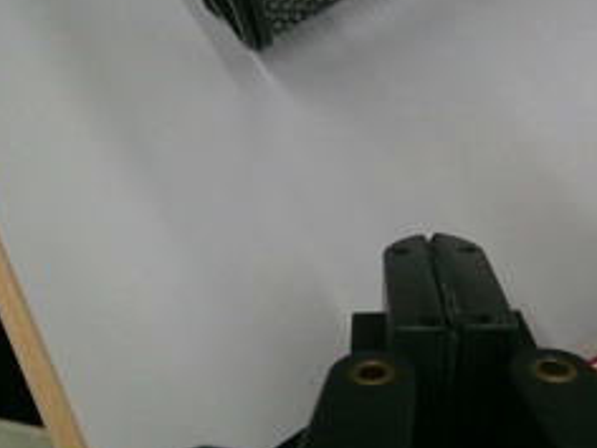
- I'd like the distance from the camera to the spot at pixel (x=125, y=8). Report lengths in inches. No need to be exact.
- Somewhere near 7 in.
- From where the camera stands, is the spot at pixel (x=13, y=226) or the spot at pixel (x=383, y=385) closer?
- The spot at pixel (x=383, y=385), by the look of it.
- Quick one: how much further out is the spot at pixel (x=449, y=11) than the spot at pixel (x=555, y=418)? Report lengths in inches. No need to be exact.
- That's about 4 in.
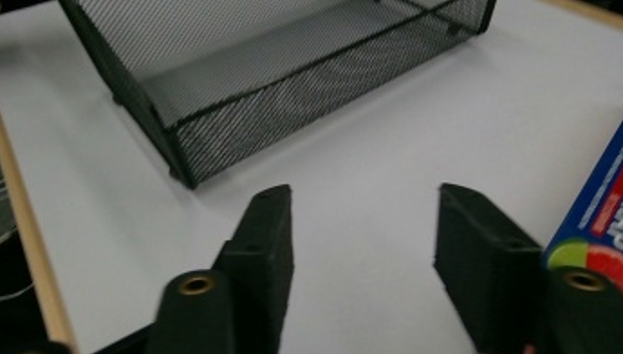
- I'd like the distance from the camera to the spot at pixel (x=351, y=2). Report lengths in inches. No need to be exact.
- Somewhere near 17 in.
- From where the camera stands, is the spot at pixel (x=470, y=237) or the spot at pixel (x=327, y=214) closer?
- The spot at pixel (x=470, y=237), by the look of it.
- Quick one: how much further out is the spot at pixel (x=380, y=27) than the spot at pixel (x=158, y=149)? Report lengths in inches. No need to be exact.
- That's about 5 in.
